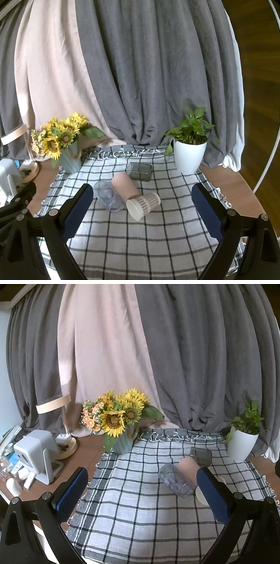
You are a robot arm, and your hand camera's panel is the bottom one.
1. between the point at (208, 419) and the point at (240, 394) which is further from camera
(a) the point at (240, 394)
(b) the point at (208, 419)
b
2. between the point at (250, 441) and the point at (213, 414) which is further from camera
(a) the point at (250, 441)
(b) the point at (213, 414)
b
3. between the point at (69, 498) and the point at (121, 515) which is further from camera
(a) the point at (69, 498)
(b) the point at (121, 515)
b
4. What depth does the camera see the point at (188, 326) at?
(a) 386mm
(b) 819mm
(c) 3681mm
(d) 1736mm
a
